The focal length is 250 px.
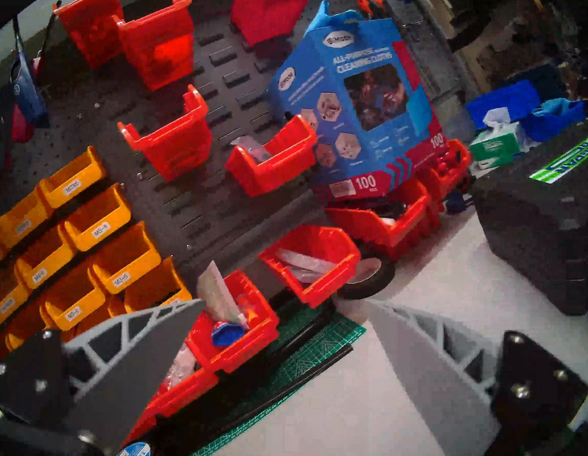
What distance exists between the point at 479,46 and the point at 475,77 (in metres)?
0.13

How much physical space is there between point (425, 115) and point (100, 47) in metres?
0.54

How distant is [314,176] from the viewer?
0.46 meters

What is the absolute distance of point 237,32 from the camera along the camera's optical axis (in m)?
0.46

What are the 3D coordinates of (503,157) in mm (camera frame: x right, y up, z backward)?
(524, 177, -559)

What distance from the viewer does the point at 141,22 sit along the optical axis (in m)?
0.26

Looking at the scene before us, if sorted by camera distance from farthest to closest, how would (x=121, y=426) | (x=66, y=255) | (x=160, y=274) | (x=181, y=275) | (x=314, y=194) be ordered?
(x=314, y=194) → (x=181, y=275) → (x=160, y=274) → (x=66, y=255) → (x=121, y=426)

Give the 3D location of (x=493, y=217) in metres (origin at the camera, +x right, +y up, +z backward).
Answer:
(0.253, 0.015, -0.292)

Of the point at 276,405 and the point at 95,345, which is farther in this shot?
the point at 276,405

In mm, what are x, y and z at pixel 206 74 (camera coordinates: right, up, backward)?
(-161, 290, -438)

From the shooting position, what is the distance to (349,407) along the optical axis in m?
0.26

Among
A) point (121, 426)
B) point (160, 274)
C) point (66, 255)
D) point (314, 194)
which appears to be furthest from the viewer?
point (314, 194)

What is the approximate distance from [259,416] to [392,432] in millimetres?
188

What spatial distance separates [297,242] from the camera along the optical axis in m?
0.47

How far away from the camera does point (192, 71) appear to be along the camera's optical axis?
419 millimetres

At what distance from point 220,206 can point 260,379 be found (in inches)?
12.06

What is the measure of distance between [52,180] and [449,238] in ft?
2.29

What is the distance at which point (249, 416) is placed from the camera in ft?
1.04

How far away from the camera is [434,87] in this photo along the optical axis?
2.012ft

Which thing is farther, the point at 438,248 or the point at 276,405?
the point at 438,248

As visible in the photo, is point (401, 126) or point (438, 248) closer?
point (401, 126)

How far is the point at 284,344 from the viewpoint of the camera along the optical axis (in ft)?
1.35

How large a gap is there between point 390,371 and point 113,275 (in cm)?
42.3
